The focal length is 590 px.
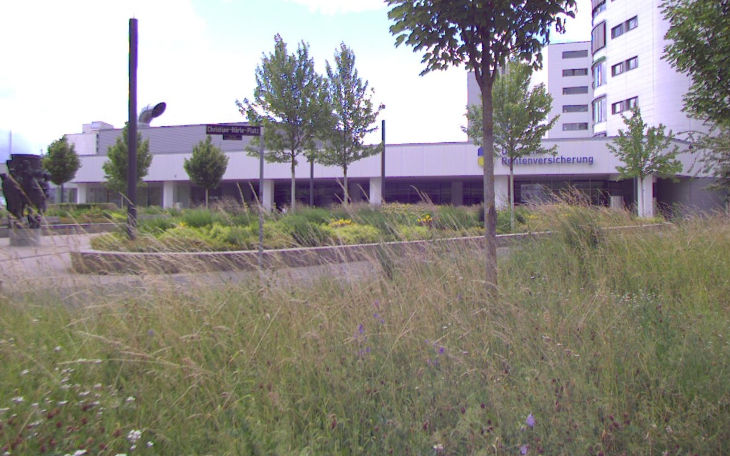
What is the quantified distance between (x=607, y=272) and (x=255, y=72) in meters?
16.9

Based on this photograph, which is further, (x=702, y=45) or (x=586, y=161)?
(x=586, y=161)

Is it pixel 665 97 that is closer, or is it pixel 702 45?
pixel 702 45

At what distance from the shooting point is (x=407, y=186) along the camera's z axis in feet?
190

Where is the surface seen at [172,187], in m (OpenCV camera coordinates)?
(-17.26, -3.49, 53.42)

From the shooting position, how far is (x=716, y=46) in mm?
11460

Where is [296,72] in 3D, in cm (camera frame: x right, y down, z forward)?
(-242, -529, 2074)

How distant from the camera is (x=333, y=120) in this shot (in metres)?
20.5

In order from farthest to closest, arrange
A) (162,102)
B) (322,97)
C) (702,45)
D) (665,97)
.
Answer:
1. (162,102)
2. (665,97)
3. (322,97)
4. (702,45)

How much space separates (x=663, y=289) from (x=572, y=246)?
2903mm

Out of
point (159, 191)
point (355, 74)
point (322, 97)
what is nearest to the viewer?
point (322, 97)

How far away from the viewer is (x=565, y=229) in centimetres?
765

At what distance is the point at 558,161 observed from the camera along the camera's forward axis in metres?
41.1

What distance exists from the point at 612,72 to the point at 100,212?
42.8 meters

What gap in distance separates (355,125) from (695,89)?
522 inches

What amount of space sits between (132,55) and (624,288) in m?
11.6

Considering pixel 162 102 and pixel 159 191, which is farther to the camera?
pixel 162 102

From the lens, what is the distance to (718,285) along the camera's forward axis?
6.80 meters

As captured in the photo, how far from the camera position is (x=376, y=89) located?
23.2 m

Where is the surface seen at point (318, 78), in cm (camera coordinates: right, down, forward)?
(-165, -508, 2075)

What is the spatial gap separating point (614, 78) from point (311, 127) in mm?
40077

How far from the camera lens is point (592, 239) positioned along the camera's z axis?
868 centimetres

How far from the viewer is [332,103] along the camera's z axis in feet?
69.2
